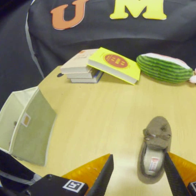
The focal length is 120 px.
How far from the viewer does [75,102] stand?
0.550 metres

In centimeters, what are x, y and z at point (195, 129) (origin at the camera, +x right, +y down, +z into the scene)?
(32.8, 12.3, 29.6)

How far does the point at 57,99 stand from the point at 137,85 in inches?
16.29

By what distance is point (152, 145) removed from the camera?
24.5cm

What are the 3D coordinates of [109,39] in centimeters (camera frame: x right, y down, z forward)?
(3.7, -44.5, 70.6)

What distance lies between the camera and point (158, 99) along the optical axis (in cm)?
45.0

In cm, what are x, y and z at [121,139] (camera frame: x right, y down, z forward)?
(7.1, 15.1, 35.5)

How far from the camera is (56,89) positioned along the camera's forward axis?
0.680 m

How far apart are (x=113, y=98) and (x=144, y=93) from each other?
14.2 centimetres

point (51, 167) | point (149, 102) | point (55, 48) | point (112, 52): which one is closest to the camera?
point (51, 167)

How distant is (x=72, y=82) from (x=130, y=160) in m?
0.552

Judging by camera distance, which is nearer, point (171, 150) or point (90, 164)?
point (90, 164)

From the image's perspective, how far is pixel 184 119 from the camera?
342 mm

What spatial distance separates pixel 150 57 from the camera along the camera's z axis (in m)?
0.505

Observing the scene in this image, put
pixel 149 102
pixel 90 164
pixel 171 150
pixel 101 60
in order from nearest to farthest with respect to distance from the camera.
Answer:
1. pixel 90 164
2. pixel 171 150
3. pixel 149 102
4. pixel 101 60

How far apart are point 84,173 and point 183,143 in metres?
0.344

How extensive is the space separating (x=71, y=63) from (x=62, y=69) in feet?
0.196

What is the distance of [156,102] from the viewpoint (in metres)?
0.439

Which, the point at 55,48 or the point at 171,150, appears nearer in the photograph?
the point at 171,150

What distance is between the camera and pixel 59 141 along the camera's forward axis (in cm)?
40.9

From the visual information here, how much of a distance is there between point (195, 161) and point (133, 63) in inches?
24.47

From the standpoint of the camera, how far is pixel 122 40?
0.684m

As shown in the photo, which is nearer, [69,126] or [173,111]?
[173,111]
